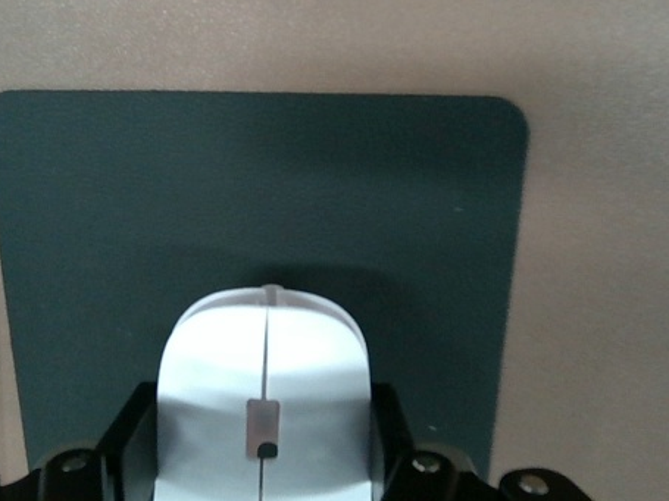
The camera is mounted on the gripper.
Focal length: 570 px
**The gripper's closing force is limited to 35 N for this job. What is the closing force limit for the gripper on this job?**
35 N

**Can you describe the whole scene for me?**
A white computer mouse with a grey scroll area sits at the bottom of the view, between black gripper parts with visible screws. Behind it is a dark green mat with rounded corners, lying on a plain beige surface.

**Determine the distance from the white mouse seen at <263, 359> to the point at <630, 268>.**
11.1 centimetres.

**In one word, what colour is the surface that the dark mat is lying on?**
Beige

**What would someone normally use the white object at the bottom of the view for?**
Moving a computer's cursor and clicking

**Please tell me whether the point at <183, 409> or the point at <34, 290> is farther from the camera.**
The point at <34, 290>.

